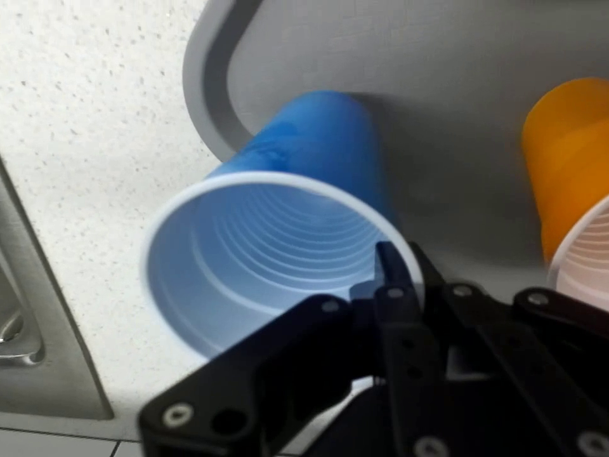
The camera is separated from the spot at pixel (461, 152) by 26.3 centimetres.
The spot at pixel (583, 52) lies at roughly 22.5 centimetres from the camera.
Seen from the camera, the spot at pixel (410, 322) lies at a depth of 10.8 centimetres.
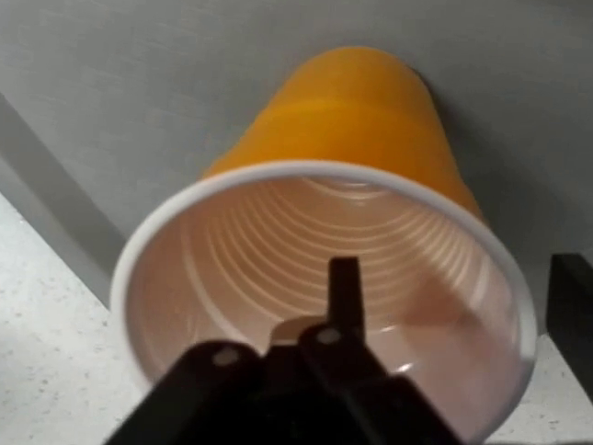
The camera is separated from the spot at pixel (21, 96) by 26.0 centimetres.
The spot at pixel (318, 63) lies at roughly 21.8 centimetres from the camera.
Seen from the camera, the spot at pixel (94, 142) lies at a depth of 26.6 centimetres.
